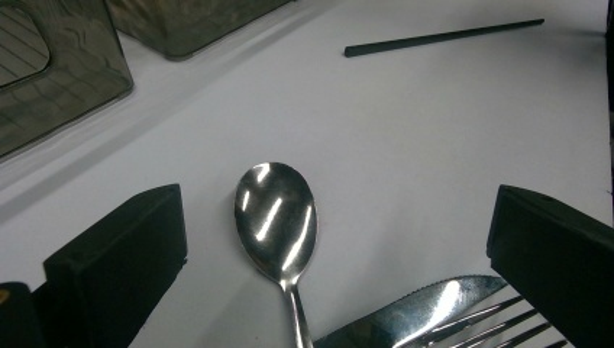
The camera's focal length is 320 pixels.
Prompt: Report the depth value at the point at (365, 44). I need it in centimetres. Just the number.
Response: 24.5

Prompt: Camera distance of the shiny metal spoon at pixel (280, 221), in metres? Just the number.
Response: 0.132

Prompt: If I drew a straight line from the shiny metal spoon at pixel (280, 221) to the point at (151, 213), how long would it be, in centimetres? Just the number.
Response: 6.8

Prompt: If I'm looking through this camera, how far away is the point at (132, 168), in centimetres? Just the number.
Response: 15.1

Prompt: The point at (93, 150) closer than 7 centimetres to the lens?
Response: no

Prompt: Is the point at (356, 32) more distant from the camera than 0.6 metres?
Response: no

